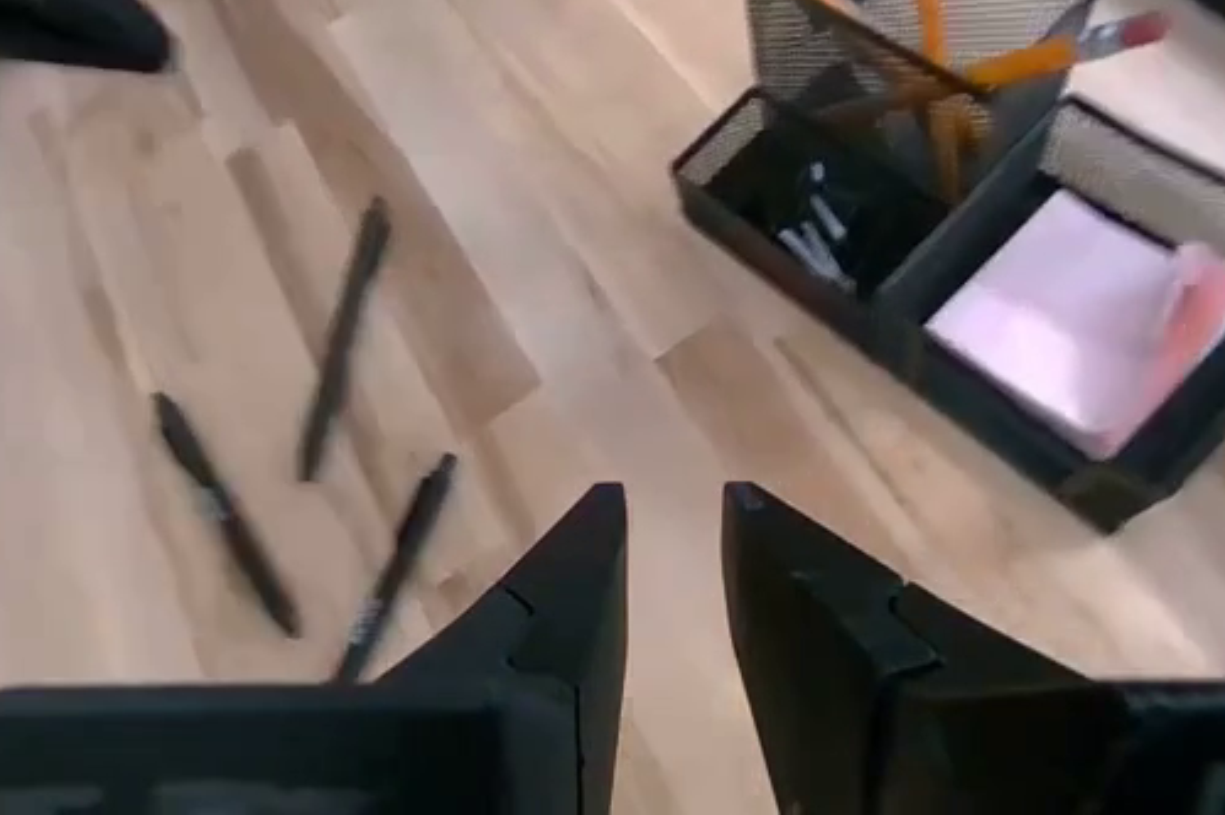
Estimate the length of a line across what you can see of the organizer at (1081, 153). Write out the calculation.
Real size ~ 11.2 cm
Opposite edges: (905, 381), (1106, 115)
Size in the image = sqrt((1106 - 905)**2 + (381 - 115)**2) = 333 px
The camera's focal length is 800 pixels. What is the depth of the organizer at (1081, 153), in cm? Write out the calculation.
Distance from the camera = focal length * real size / size in the image = 800 * 11.2 / 333 = 26.9 cm
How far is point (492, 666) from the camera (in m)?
0.06
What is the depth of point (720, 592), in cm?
28.9
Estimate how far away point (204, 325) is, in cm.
39.3
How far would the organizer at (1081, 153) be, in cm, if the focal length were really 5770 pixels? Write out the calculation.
Distance from the camera = focal length * real size / size in the image = 5770 * 11.2 / 333 = 194.1 cm
